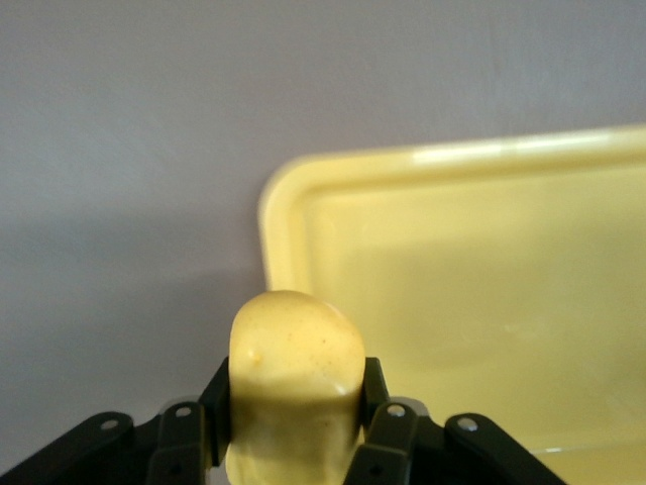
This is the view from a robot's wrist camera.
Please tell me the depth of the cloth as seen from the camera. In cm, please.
I can't tell, because I don't see any cloth.
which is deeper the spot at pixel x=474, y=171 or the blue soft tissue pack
I can't see the blue soft tissue pack here.
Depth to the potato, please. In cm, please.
The potato sits about 13.3 cm away.
